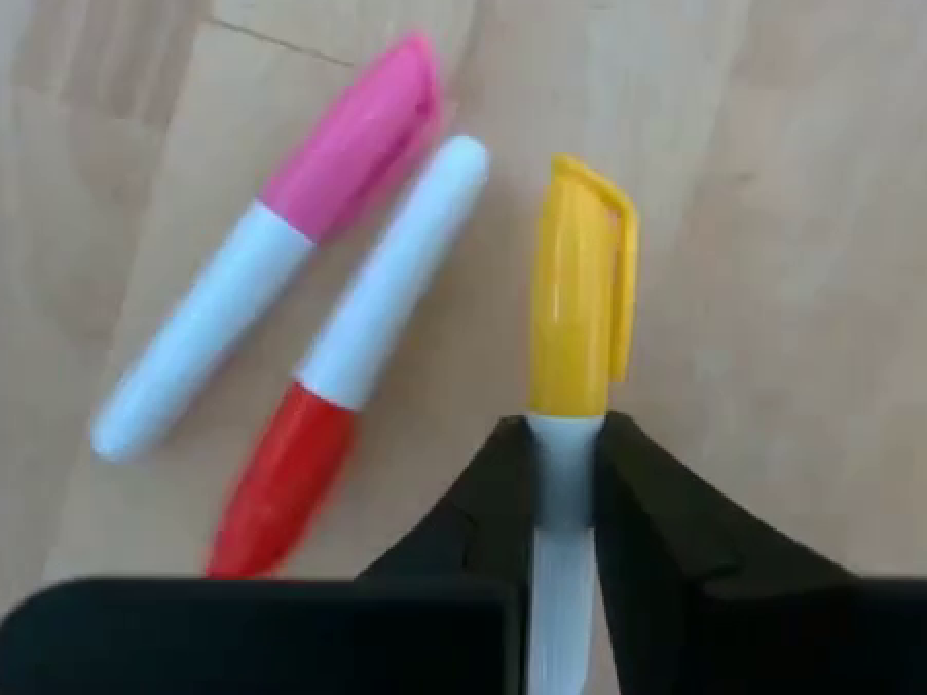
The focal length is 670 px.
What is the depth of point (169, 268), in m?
0.12
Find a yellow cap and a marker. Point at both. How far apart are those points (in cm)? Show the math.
Yellow cap: at (582, 284), depth ≈ 9.1 cm
Marker: at (364, 149), depth ≈ 11.5 cm
Difference across the image ≈ 4.2 cm
Depth difference = 11.5 − 9.1 = 2.4 cm
Total distance = √(difference across the image² + depth difference²) = √(4.2² + 2.4²) = 4.8 cm
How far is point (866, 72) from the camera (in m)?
0.13
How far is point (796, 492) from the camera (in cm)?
13.4
